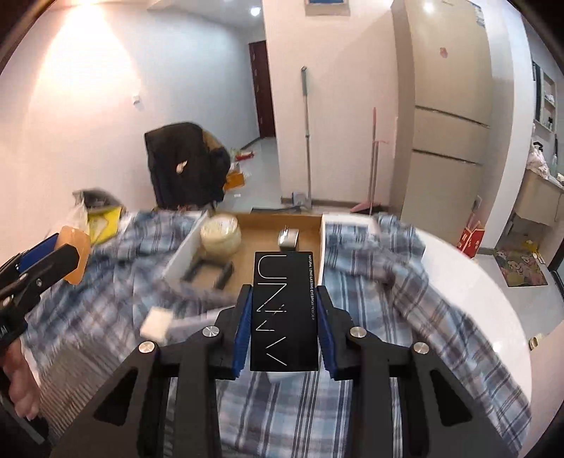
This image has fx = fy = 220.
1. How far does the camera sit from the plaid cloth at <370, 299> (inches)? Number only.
11.2
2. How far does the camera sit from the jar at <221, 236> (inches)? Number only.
14.1
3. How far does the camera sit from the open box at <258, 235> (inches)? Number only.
16.6
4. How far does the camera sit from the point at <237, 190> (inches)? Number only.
92.1
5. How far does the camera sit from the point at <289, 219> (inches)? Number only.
16.0
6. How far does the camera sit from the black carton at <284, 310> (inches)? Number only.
4.2
